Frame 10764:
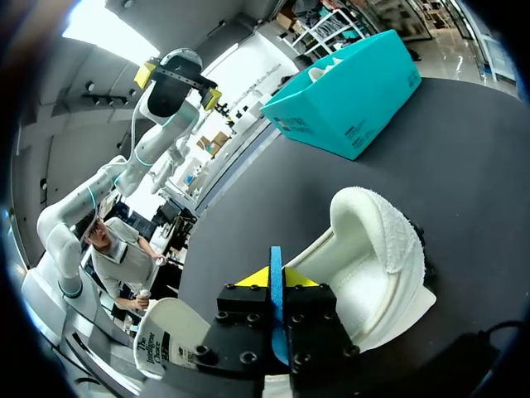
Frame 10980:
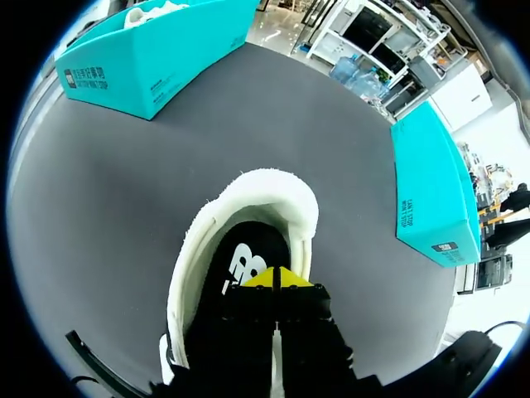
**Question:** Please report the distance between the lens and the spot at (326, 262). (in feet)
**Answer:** 0.6 ft

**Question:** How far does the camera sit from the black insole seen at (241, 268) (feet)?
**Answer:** 0.4 ft

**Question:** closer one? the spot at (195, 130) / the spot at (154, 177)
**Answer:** the spot at (154, 177)

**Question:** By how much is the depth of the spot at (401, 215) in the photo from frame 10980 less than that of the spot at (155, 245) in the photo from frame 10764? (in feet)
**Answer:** 12.1 ft

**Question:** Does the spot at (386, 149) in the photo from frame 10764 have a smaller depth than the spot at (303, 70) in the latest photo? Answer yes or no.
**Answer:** yes

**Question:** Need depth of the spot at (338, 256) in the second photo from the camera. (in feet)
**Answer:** 0.7 ft

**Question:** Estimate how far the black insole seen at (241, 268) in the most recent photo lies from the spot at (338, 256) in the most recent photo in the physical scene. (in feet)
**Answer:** 0.4 ft

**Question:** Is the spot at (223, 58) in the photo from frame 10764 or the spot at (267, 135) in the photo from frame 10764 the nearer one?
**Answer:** the spot at (267, 135) in the photo from frame 10764

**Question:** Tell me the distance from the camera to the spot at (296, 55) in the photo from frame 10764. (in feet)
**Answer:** 10.7 ft

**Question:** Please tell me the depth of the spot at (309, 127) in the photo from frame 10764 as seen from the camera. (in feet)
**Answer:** 1.0 ft

